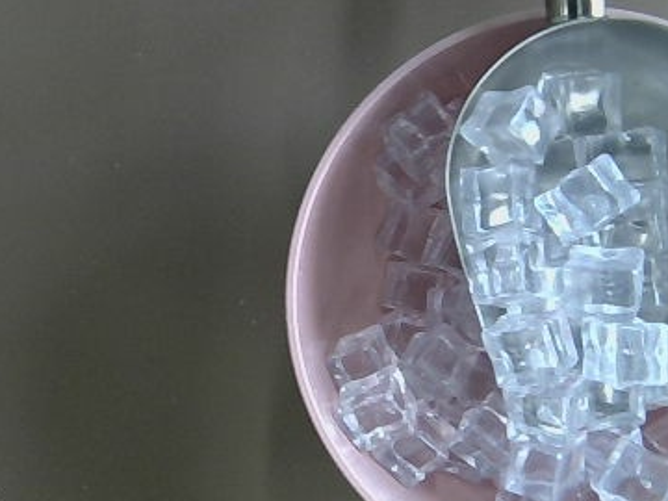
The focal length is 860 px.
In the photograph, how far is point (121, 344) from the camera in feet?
1.234

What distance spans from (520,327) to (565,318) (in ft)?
0.050

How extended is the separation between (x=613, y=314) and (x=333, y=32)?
0.184 meters

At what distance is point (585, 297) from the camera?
11.75 inches

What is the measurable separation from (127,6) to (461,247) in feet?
0.656

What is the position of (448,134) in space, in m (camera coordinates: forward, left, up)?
(0.331, -0.043, 0.044)

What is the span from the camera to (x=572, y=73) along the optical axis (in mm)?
299

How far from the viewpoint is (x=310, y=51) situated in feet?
1.298

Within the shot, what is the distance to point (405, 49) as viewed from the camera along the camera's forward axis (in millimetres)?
399

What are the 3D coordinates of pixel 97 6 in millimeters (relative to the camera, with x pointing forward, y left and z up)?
(391, 108, 111)

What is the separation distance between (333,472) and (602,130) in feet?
0.600

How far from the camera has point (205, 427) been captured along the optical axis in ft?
1.231

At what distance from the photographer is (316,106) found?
393mm

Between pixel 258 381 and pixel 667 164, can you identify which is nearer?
pixel 667 164

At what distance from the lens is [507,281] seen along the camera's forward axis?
0.298 meters

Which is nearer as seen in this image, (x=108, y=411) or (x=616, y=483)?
(x=616, y=483)

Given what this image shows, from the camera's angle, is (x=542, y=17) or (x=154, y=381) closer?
(x=542, y=17)

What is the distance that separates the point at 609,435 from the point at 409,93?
14.1 centimetres

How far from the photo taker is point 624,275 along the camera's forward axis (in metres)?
0.295

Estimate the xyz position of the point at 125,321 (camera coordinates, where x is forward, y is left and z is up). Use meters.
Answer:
(0.377, 0.093, -0.032)

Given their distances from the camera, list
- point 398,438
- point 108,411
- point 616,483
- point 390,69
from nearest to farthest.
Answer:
point 616,483 < point 398,438 < point 108,411 < point 390,69

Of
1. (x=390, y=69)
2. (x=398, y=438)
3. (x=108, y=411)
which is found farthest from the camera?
(x=390, y=69)

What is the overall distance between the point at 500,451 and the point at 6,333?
21.7 centimetres
